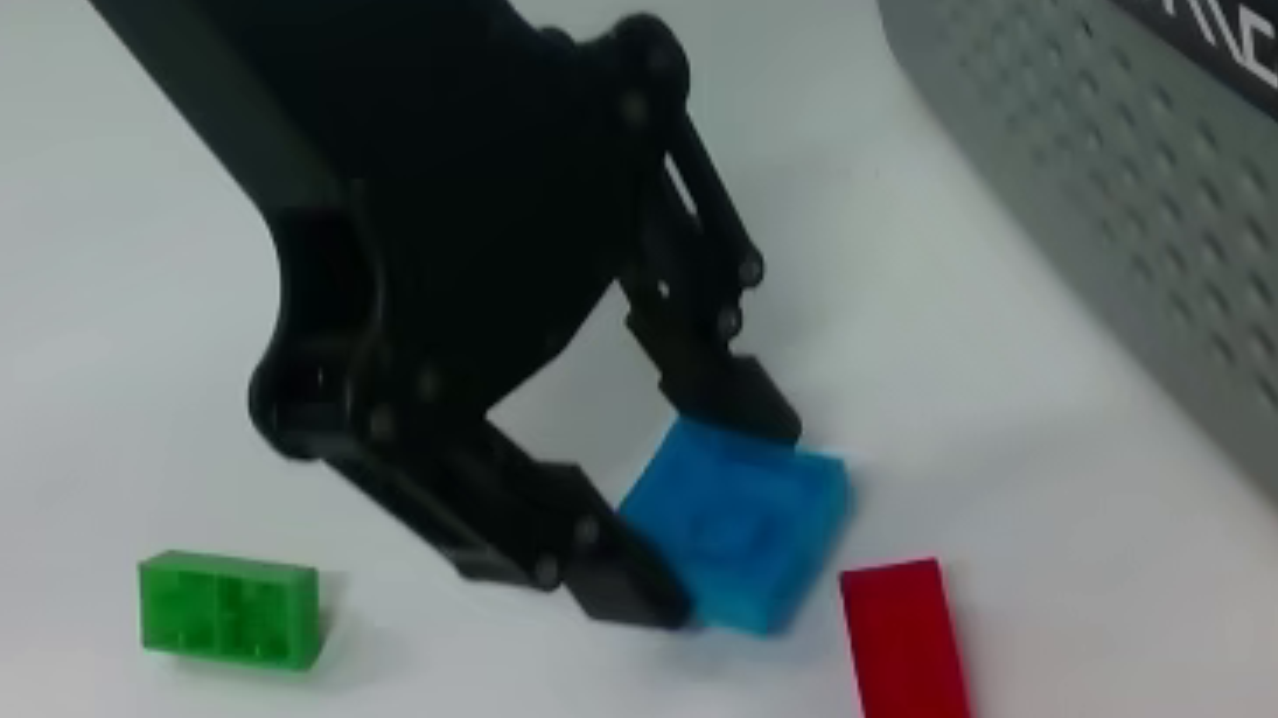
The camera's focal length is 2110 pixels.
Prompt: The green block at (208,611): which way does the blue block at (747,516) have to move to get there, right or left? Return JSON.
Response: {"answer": "left"}

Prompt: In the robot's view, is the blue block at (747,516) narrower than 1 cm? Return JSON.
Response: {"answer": false}

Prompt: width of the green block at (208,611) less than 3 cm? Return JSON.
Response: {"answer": true}

